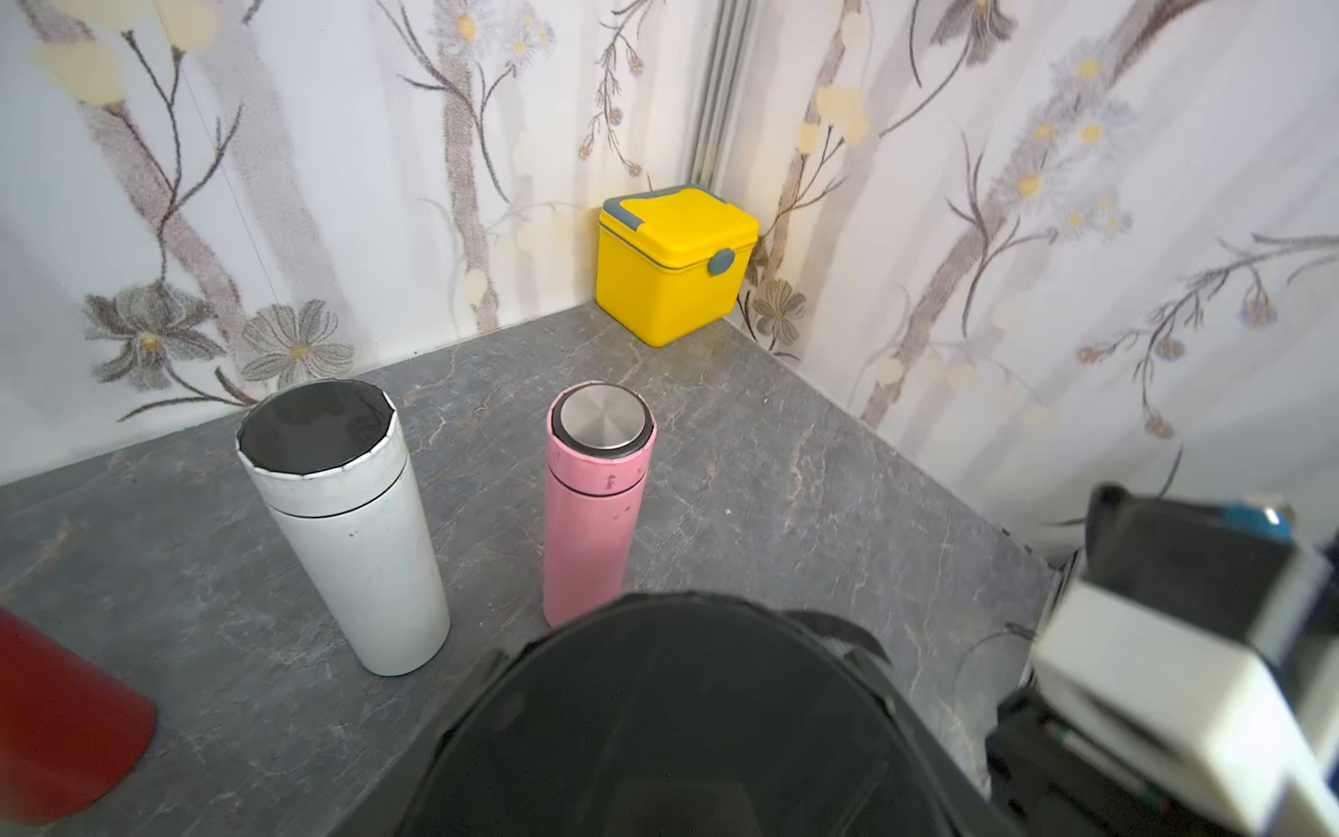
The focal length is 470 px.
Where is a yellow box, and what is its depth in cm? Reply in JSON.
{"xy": [676, 239], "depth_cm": 62.0}
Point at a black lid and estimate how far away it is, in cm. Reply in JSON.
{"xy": [318, 423], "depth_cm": 22.3}
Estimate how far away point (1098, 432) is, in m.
0.556
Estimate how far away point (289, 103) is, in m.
0.411
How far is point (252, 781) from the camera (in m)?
0.293
